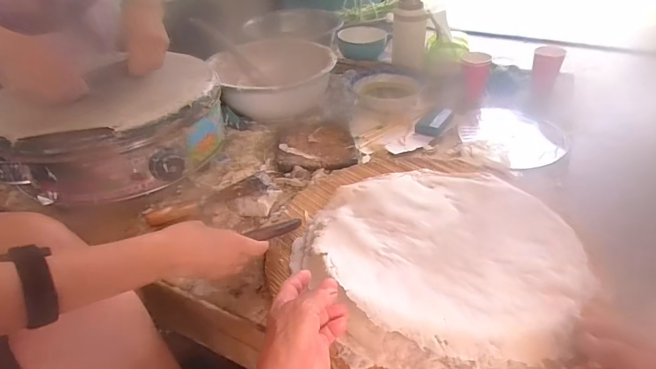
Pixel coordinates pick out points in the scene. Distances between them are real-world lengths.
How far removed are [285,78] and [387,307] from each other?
2.044 feet

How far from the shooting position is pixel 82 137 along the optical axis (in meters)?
0.550

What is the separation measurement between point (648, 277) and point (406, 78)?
1.252 meters

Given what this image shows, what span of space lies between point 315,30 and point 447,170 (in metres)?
0.609

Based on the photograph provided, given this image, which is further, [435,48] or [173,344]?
[435,48]

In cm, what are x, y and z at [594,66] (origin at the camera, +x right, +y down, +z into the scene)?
(136.9, -60.8, 204.4)

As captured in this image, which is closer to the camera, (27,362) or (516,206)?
(27,362)

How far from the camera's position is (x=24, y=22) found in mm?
818

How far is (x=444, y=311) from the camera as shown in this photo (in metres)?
0.436

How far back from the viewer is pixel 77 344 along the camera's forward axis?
1.259ft

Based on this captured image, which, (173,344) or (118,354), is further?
(173,344)

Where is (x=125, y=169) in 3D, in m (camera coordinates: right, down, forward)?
(-0.304, -0.023, 0.597)

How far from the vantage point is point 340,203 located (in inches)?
23.53

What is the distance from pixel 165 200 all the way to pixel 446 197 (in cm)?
45.7

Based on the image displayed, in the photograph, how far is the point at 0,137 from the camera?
555mm

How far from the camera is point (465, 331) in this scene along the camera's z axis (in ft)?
1.350

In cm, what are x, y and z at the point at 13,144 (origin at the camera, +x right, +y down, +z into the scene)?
(-42.9, -5.5, 54.4)

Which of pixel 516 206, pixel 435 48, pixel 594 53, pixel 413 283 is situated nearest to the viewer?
pixel 413 283

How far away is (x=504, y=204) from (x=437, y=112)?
1.083ft

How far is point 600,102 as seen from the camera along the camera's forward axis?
1863mm

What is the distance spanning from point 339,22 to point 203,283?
0.839 m

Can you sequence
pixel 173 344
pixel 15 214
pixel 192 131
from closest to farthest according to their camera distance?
1. pixel 15 214
2. pixel 192 131
3. pixel 173 344

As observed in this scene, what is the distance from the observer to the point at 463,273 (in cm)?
49.9
